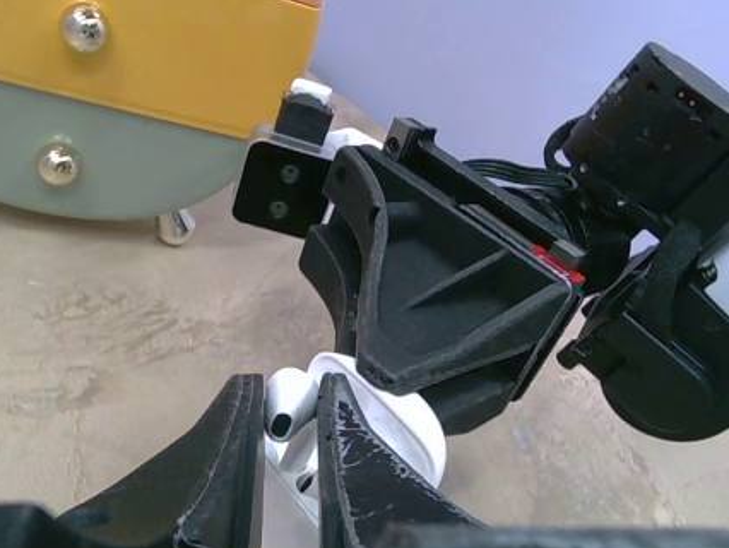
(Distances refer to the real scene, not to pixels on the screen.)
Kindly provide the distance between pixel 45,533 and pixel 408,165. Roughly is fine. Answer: 9 in.
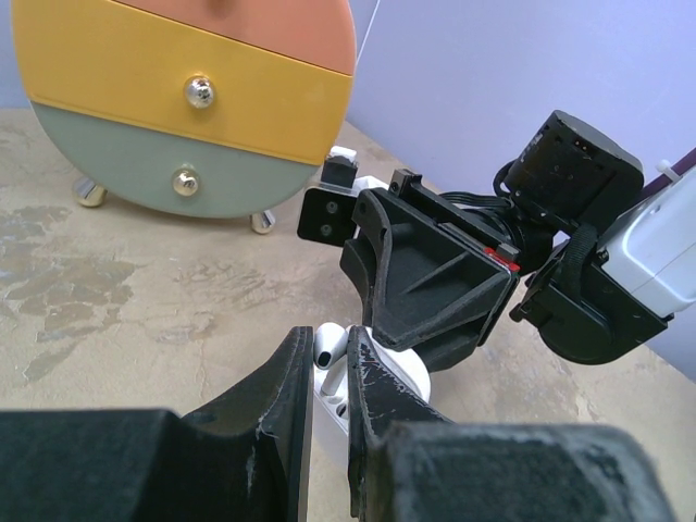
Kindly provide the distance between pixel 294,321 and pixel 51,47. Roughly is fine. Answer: 10 in.
